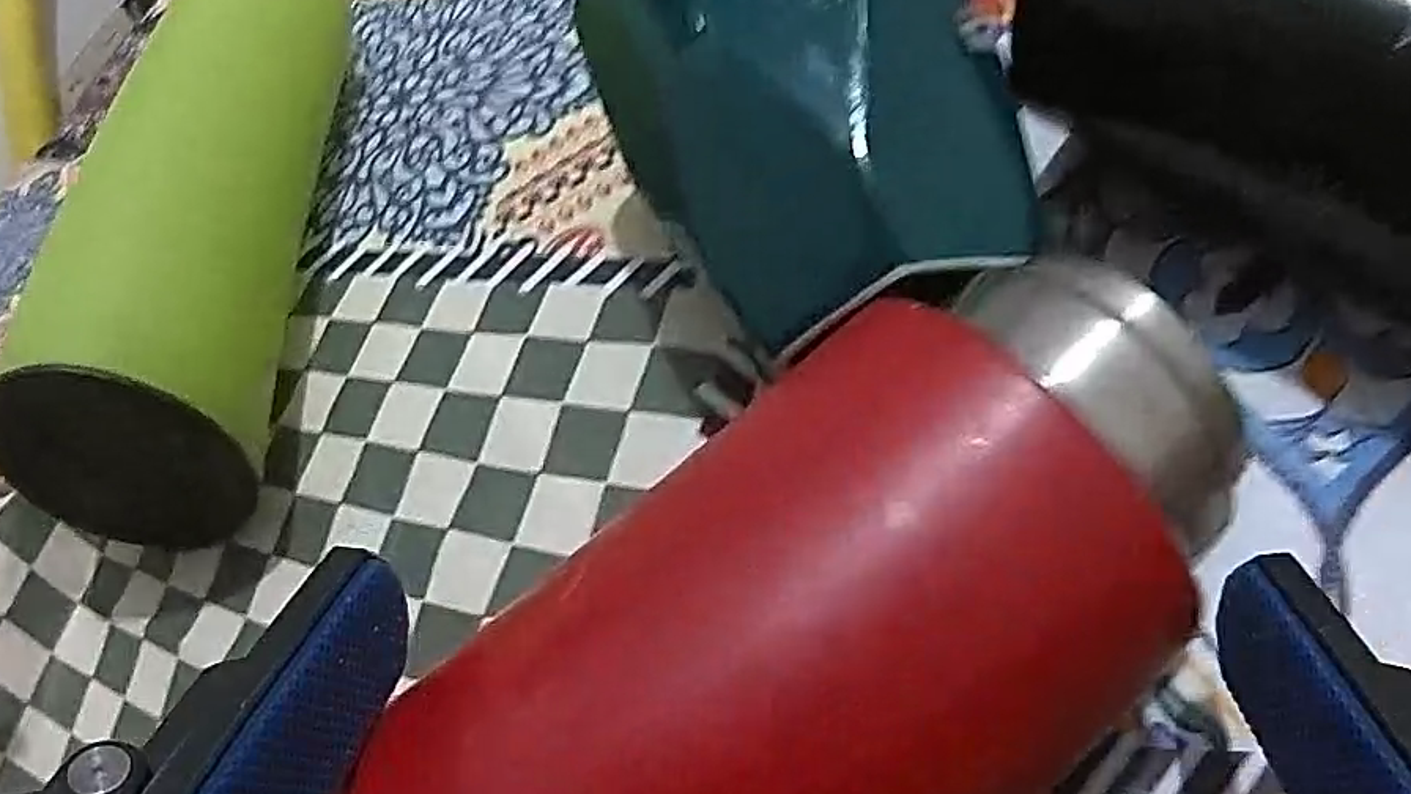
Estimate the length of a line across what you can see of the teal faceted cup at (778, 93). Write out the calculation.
Actual span ≈ 6.0 cm
Edges: (627, 164), (964, 7)
Span in the image = √((964 - 627)² + (164 - 7)²) = 372 px
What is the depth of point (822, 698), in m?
0.09
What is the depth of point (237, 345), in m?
0.17
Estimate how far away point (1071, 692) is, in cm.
9.4
